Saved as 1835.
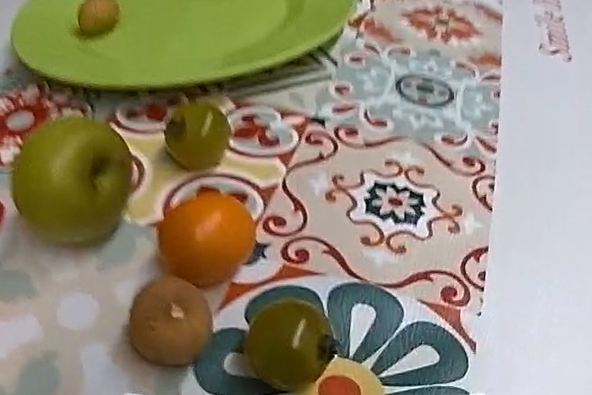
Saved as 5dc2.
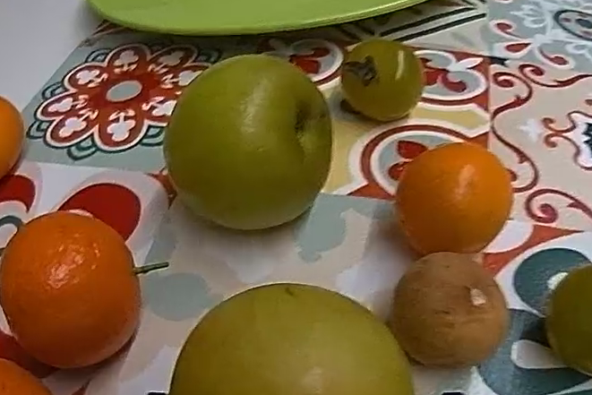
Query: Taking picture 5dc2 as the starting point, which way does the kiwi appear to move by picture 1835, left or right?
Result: left
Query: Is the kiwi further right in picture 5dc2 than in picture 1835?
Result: yes
